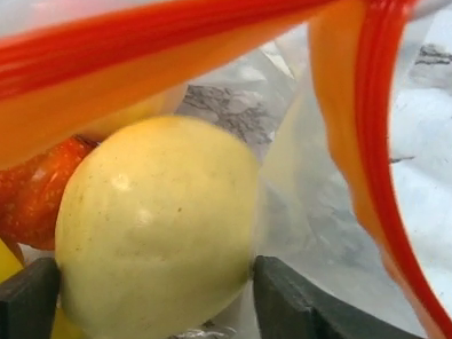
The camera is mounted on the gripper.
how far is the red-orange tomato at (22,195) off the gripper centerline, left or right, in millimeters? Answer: left 47 millimeters
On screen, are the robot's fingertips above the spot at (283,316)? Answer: yes
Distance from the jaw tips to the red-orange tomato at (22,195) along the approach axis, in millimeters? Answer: 25 millimeters
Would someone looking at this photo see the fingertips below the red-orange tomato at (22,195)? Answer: yes
